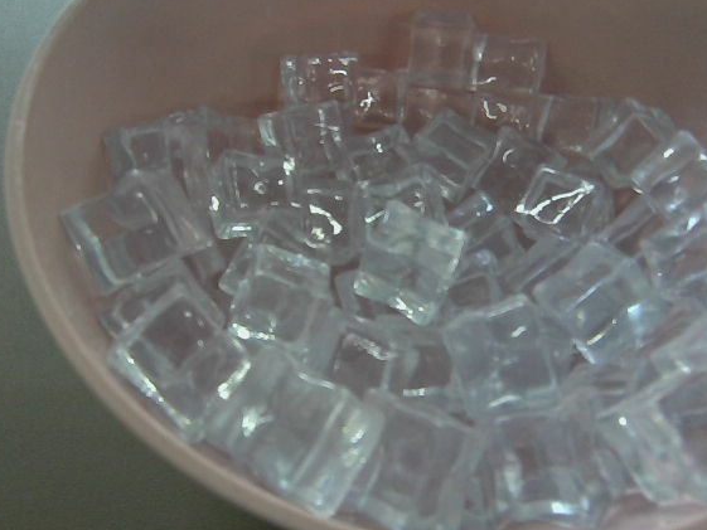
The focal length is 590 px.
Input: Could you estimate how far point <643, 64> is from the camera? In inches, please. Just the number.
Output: 7.6
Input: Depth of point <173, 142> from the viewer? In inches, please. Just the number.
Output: 6.7
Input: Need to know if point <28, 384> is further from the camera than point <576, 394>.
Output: yes
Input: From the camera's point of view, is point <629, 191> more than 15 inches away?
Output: no
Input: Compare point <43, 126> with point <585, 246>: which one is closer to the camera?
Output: point <43, 126>
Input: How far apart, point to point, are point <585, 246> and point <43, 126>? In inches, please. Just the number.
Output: 5.9
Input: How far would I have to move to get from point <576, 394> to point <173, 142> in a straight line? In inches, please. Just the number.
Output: 5.0
